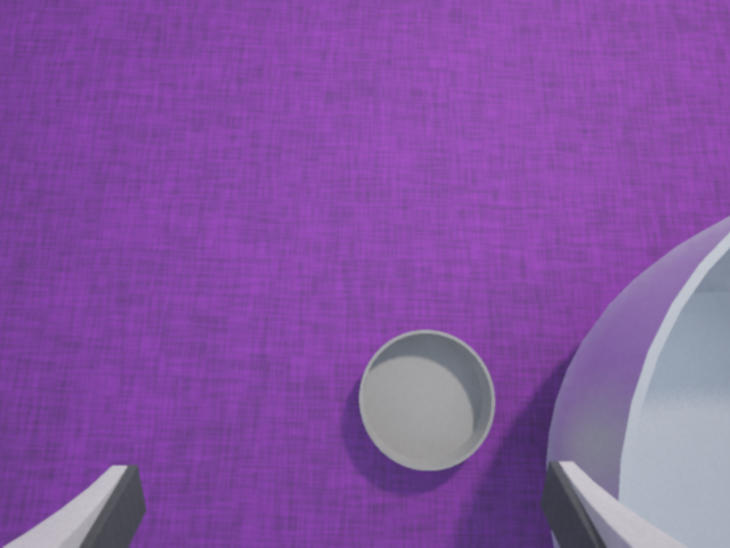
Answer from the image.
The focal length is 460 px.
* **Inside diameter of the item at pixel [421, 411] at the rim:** 5.5 cm
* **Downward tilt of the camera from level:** 78 degrees
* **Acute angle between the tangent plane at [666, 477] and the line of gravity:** 90 degrees
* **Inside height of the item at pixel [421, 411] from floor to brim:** 1.3 cm
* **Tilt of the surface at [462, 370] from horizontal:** 0 degrees
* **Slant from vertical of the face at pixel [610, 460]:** 0 degrees
